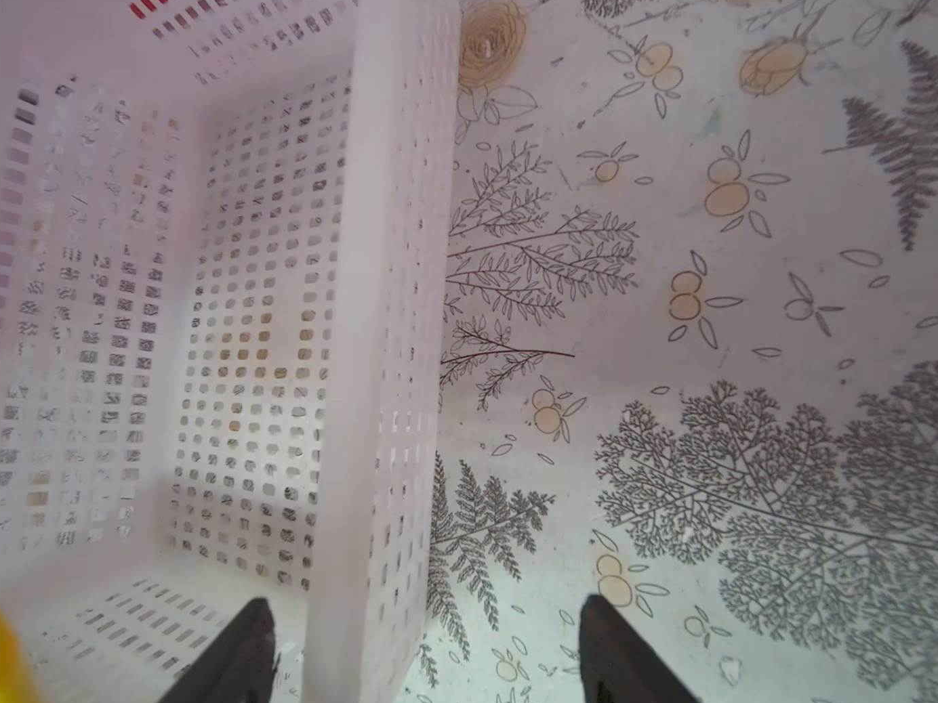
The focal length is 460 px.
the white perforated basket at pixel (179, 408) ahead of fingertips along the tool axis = 186 mm
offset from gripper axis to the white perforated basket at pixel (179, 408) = Left by 153 mm and down by 64 mm
